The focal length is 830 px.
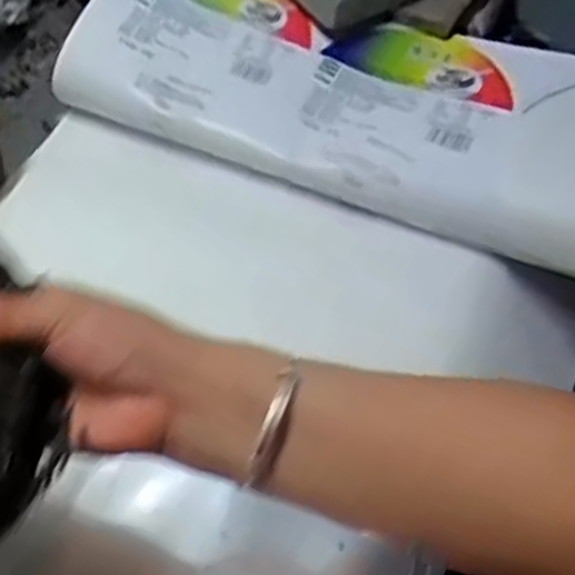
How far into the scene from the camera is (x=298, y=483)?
35.7 centimetres

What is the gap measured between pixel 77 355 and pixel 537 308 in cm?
41.9

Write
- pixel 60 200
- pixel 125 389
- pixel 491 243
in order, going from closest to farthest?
1. pixel 125 389
2. pixel 491 243
3. pixel 60 200

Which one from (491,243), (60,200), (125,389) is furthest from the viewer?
(60,200)

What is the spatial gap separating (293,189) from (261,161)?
3.2 centimetres

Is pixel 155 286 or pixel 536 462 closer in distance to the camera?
pixel 536 462

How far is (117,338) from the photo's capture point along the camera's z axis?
34.3cm

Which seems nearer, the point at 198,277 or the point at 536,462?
the point at 536,462

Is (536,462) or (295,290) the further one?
(295,290)

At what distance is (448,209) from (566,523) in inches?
12.78

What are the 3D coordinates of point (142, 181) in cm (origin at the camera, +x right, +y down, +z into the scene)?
(-11.9, -8.3, 69.2)

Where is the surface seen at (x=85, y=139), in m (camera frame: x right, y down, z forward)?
(-0.166, -0.117, 0.694)

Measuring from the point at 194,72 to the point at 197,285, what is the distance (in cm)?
16.3

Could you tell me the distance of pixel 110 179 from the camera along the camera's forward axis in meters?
0.697

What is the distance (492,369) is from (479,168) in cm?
15.8

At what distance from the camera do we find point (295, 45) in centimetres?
69.4

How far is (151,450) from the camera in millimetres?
356

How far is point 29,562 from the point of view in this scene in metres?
0.823

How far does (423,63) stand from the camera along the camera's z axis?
69.2 cm

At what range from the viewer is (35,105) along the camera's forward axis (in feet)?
2.280

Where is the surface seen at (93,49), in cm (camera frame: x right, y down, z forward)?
(-15.3, -18.1, 68.0)

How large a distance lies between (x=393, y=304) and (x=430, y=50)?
18.9 centimetres

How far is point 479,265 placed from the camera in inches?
25.48
